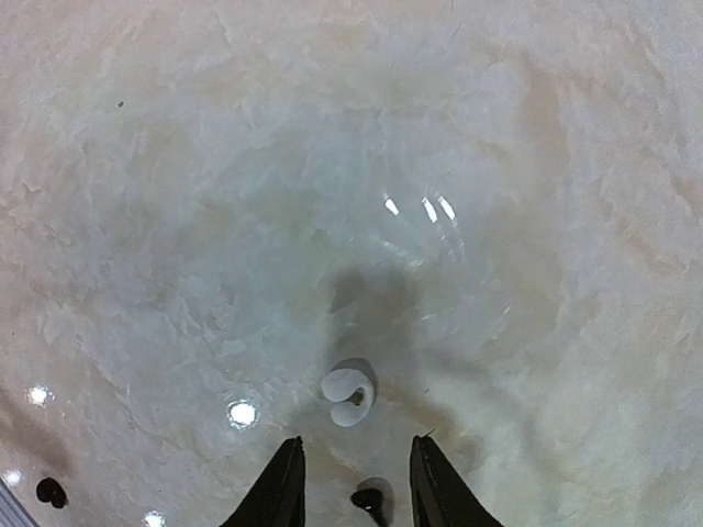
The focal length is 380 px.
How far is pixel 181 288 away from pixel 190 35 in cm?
15.1

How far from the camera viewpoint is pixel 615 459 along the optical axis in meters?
0.158

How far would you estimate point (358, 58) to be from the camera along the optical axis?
175 mm

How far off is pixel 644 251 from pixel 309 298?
0.179 meters

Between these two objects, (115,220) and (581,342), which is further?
(115,220)

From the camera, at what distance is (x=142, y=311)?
7.23 inches

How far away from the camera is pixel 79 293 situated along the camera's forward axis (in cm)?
18.8

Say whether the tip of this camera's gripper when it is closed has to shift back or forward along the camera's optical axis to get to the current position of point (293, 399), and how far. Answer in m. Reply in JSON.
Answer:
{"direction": "forward", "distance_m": 0.082}

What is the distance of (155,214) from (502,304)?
0.184 metres

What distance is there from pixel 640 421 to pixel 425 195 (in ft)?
0.590

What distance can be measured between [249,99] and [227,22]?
0.060 metres

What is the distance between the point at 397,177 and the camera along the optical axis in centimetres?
17.2

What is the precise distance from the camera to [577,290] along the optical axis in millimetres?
163

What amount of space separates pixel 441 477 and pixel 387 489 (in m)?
0.123

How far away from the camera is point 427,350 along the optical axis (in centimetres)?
17.0

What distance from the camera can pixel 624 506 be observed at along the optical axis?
0.512 ft

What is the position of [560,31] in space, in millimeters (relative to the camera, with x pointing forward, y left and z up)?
(165, -120, 133)

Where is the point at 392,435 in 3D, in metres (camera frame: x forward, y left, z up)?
(0.171, -0.019, -0.085)

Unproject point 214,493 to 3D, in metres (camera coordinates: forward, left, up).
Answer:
(0.179, 0.080, -0.134)

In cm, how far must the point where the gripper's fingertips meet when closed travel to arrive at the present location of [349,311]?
8.6

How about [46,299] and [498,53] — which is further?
[46,299]

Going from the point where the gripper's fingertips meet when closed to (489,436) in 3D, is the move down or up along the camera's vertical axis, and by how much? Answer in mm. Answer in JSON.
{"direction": "down", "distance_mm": 35}

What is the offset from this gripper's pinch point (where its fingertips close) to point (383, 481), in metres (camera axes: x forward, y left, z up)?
(0.077, -0.015, -0.060)

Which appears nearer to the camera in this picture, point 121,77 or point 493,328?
point 493,328

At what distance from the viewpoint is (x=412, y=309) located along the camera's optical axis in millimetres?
171
